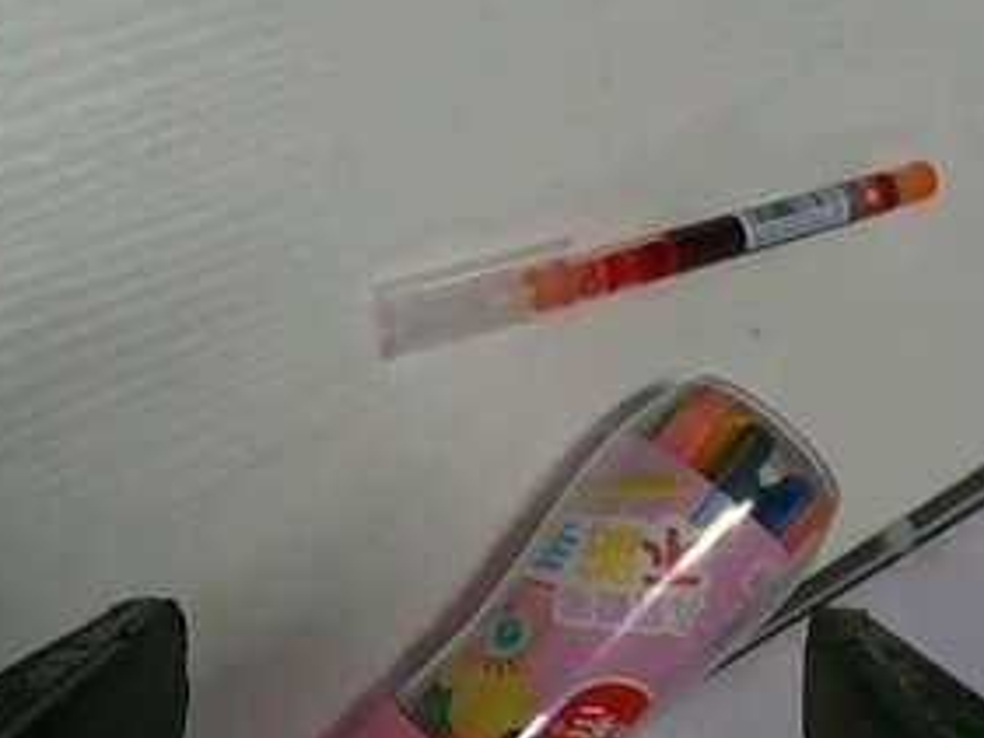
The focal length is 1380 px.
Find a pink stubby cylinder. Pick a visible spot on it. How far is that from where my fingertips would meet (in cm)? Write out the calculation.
Where the fingertips would meet: at (487, 636), depth ~ 14.9 cm
Pink stubby cylinder: at (677, 540), depth ~ 26.7 cm
Forward = object depth - fingertip depth = 26.7 - 14.9 = 11.8 cm
Right of the fingertips ~ 3.2 cm
Down from the fingertips ~ -0.5 cm
Distance = sqrt(forward**2 + right**2 + down**2) = sqrt(11.8**2 + 3.2**2 + (-0.5)**2) = 12.2 cm
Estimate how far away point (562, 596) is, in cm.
26.8
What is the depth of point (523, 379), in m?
0.287
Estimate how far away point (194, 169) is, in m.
0.242
